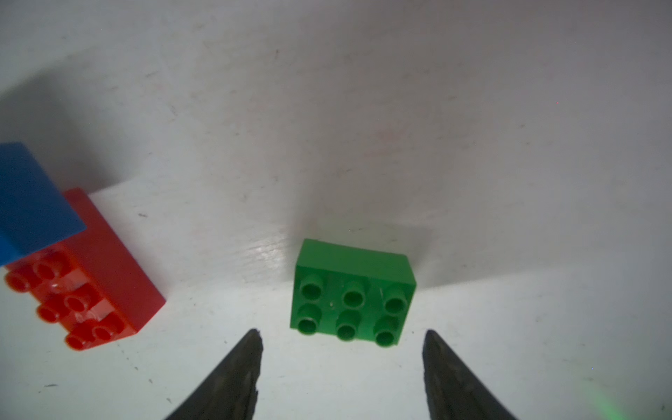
Operator: If the camera were centred on the glossy green brick near column 352, row 291 and should pan to centre the long red brick near column 109, row 268, which pan direction would be an error, left or right?
Options: left | right
Robot: right
Operator: If the long red brick near column 109, row 268 were knocked directly away from the glossy green brick near column 352, row 291, would it slide toward the left or right edge of the picture?
Options: left | right
Robot: left
